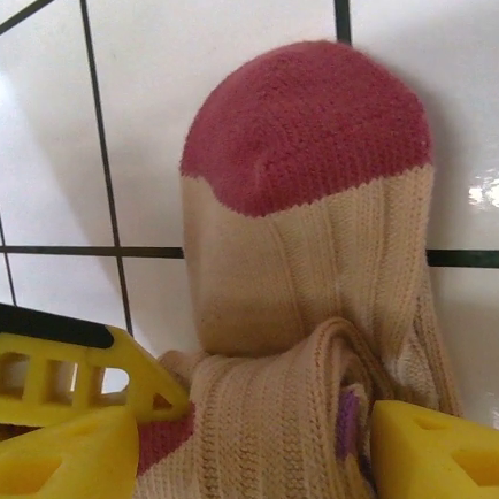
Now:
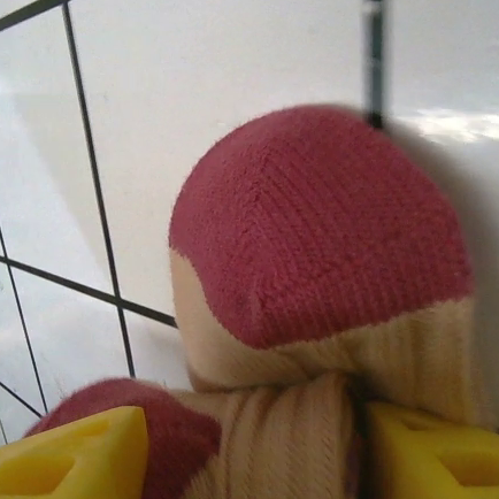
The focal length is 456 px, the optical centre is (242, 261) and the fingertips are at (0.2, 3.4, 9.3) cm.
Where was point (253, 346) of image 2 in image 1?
[253, 214]
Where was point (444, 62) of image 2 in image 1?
out of view
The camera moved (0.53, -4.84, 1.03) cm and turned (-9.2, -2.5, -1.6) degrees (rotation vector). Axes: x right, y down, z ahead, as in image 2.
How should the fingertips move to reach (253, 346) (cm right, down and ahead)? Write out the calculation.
In image 1: (253, 214)
Lens distortion: small
With the camera's turn undone = (253, 214) rotated by (9.2, 2.5, 1.6) degrees = (276, 139)
Parallax in y = 139 - 346 = -207 px
Pixels from centre = 139 - 261 = -122 px
Depth = (focal length * move down - pixels from centre * move ahead) / parallax = (456 * (-4.84) - (-122) * 1.03) / (-207) = (-2207.04 - (-125.66)) / (-207) = -2081.38 / (-207) = 10.1 cm
Right of the camera = (x - centre x) * depth / focal length = (253 - 242) * 10.1 / 456 = 0.2 cm
Down from the camera = (y - centre y) * depth / focal length = (346 - 261) * 10.1 / 456 = 1.9 cm
Offset = (right, down, depth) - fingertips = (0.2, 1.9, 10.1) - (0.2, 3.4, 9.3) = (0.0, -1.5, 0.8) cm
Is that point where the fingertips would close? maybe
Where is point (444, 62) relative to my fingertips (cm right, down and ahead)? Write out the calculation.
In image 1: out of view, so can't triangulate
Depth: about 7.3 cm
Right of the camera = (x - centre x) * depth / focal length = (444 - 242) * 7.3 / 456 = 3.2 cm
Down from the camera = (y - centre y) * depth / focal length = (62 - 261) * 7.3 / 456 = -3.2 cm
Offset = (right, down, depth) - fingertips = (3.2, -3.2, 7.3) - (0.2, 3.4, 9.3) = (3.0, -6.6, -2.0) cm
Is that point where the fingertips would close? no
